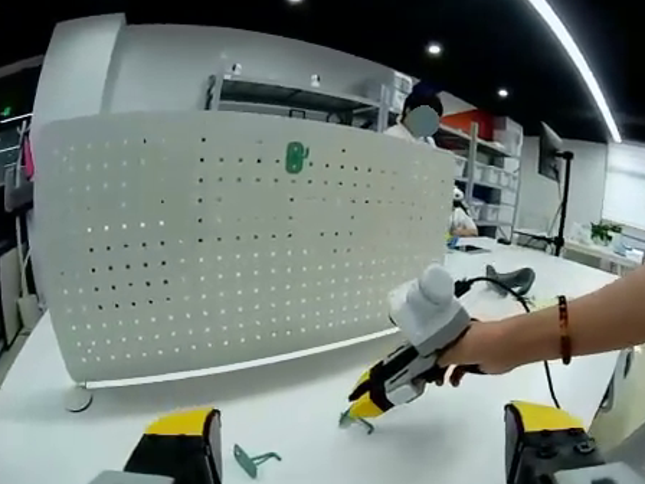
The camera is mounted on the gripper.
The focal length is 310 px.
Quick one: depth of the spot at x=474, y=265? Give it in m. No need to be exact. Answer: ~1.16 metres.
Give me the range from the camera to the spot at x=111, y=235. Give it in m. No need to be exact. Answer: ~0.32 metres.
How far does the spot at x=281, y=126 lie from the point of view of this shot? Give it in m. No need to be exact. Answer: ~0.40 metres.
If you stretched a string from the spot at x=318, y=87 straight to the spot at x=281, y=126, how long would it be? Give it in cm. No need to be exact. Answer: ~226 centimetres.
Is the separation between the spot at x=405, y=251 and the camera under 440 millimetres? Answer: No.
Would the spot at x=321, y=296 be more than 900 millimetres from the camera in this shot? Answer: No.
